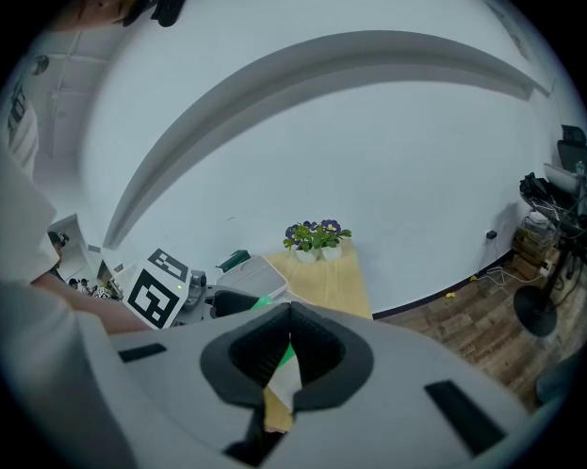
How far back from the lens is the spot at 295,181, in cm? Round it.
59 centimetres
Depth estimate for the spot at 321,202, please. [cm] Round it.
61 centimetres
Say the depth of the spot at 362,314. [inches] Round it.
11 inches
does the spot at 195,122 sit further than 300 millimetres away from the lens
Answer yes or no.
yes
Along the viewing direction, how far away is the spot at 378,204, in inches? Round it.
22 inches
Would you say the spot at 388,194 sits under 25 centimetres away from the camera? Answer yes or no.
no
